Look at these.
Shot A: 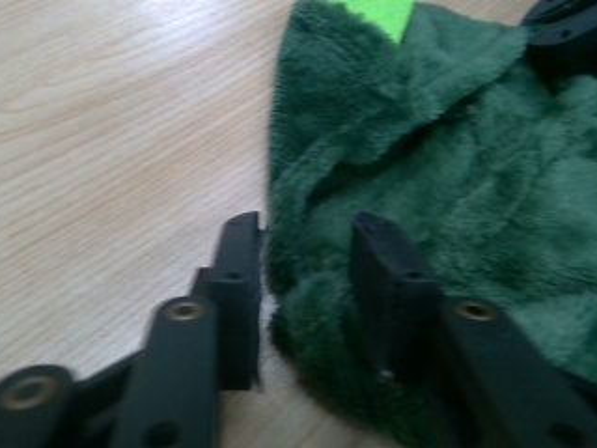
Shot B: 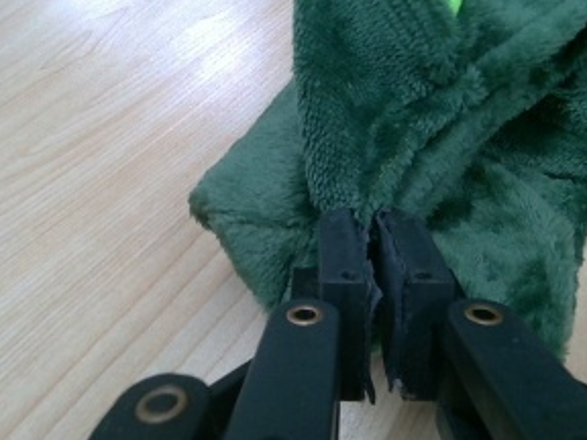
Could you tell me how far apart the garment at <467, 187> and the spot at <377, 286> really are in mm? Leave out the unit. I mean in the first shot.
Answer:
48
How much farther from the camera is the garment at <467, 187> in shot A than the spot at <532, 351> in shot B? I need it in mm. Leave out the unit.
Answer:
50
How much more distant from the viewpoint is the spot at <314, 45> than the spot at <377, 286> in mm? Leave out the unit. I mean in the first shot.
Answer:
41
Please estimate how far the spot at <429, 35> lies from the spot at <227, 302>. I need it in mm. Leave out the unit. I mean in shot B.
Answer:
107
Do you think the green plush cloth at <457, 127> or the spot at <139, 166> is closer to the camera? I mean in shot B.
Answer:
green plush cloth at <457, 127>
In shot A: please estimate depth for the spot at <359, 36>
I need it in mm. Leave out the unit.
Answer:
114
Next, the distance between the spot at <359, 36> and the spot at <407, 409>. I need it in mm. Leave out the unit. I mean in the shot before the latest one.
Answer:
94
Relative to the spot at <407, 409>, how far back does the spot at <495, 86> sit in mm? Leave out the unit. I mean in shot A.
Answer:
44
